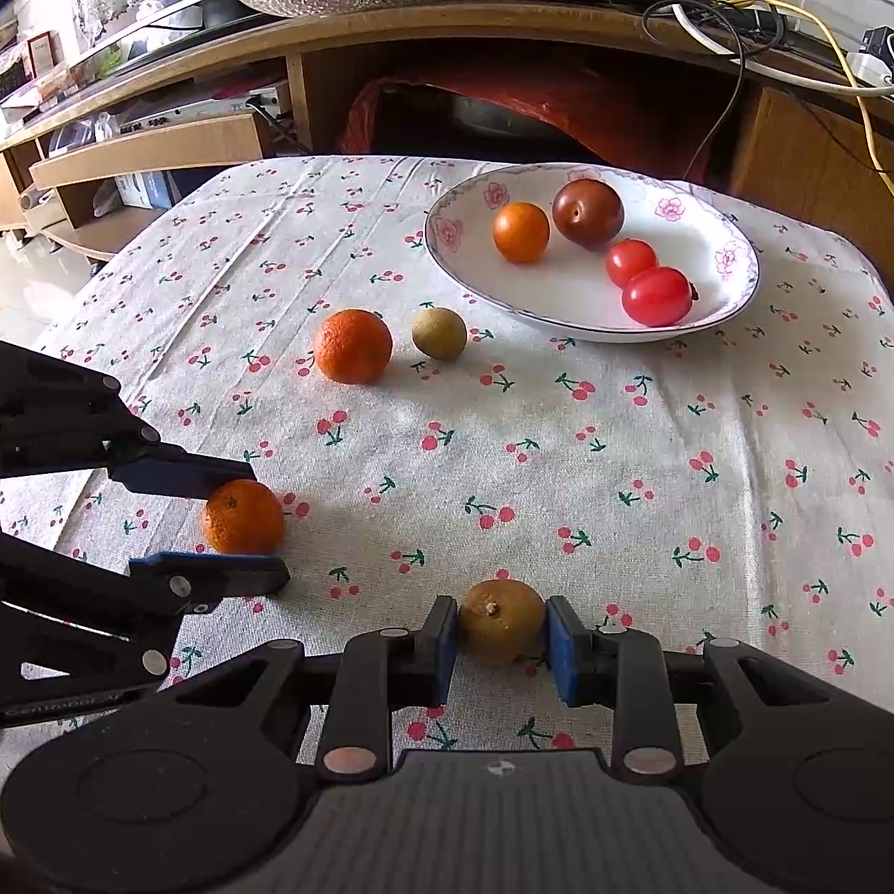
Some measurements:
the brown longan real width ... 2.6 centimetres
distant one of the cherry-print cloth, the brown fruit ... the cherry-print cloth
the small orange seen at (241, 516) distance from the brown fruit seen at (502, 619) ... 9.6 centimetres
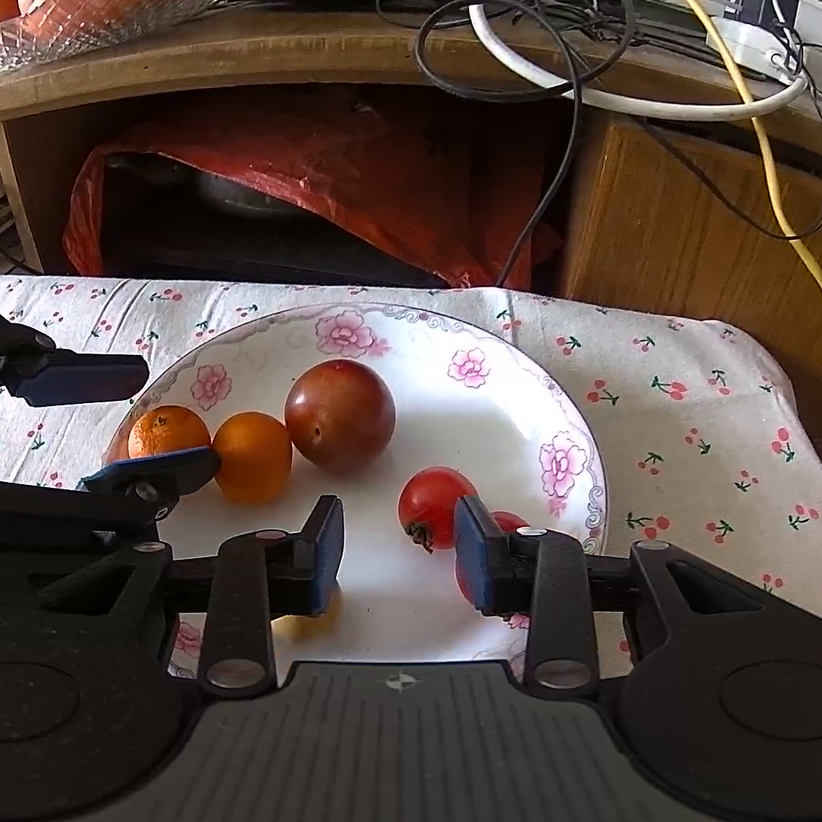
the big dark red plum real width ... 4.1 centimetres
